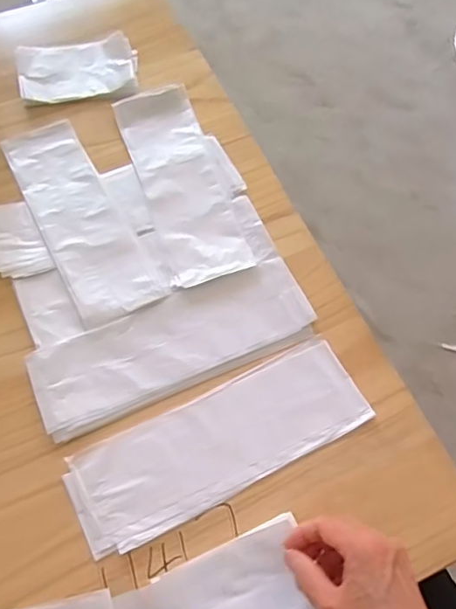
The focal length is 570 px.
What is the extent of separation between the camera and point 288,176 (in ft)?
3.699

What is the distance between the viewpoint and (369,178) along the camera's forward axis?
1.145 metres

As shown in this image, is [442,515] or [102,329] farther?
[102,329]

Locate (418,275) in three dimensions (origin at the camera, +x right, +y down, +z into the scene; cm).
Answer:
(35.9, -5.4, 109.5)

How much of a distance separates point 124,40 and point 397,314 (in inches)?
26.99

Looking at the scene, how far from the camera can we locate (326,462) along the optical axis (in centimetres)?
48.9

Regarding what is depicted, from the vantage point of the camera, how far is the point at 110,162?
23.84 inches

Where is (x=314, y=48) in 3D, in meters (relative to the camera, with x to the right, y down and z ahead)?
(0.191, -0.571, 1.306)

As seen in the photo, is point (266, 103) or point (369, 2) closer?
point (266, 103)

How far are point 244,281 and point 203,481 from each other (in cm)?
19.1

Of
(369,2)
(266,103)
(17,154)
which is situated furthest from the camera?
(369,2)

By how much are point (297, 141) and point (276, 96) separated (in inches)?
5.10

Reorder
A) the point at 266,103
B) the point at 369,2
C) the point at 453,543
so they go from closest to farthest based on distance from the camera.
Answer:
the point at 453,543 → the point at 266,103 → the point at 369,2

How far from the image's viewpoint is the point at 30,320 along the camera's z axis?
1.719ft

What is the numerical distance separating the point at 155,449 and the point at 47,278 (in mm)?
196

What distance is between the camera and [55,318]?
0.529 meters

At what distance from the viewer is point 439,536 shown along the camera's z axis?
0.454 m

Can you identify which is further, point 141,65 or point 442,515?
point 141,65

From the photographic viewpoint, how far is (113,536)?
1.479 feet

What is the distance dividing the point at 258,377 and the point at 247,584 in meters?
0.172

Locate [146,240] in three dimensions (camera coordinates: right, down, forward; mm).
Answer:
(-81, -63, 566)

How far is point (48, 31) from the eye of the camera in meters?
0.693

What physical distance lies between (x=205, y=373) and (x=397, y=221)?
0.734m
